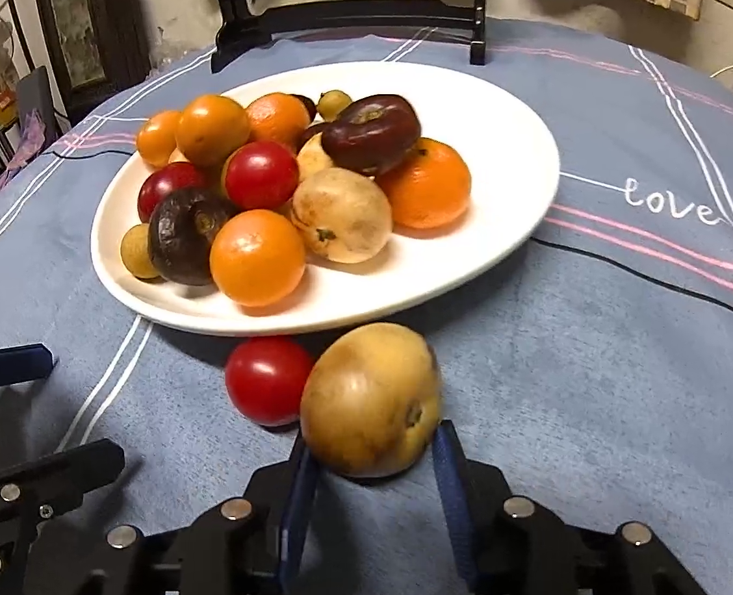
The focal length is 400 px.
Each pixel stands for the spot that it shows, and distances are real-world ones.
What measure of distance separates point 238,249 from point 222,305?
0.113 ft

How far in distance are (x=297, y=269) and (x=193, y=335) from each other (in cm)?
5.8

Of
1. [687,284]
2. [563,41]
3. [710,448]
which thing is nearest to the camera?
[710,448]

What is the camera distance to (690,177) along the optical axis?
0.671 feet

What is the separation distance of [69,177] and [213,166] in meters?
0.250

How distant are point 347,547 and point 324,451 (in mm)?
34

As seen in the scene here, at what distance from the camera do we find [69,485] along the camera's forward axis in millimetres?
91

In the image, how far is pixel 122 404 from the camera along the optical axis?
0.144 m

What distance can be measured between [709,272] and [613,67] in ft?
1.105

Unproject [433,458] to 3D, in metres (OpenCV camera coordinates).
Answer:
(0.021, 0.051, 0.119)

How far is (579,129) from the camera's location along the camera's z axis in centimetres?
25.0

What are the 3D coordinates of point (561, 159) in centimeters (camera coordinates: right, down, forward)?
(12.4, -9.1, 22.5)

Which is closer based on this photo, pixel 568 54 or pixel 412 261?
pixel 412 261

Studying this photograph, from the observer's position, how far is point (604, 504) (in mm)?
99

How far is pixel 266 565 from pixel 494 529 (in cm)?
4.7

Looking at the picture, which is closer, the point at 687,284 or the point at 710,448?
the point at 710,448

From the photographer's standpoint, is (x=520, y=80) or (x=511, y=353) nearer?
(x=511, y=353)

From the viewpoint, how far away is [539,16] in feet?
2.603

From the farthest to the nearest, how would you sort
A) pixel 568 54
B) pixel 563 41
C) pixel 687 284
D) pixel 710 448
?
pixel 563 41 → pixel 568 54 → pixel 687 284 → pixel 710 448

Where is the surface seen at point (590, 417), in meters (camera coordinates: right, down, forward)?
(0.079, 0.041, 0.120)

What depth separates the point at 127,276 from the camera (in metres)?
0.163

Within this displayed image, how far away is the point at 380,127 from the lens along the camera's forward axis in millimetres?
146

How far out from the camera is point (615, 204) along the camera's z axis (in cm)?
19.2
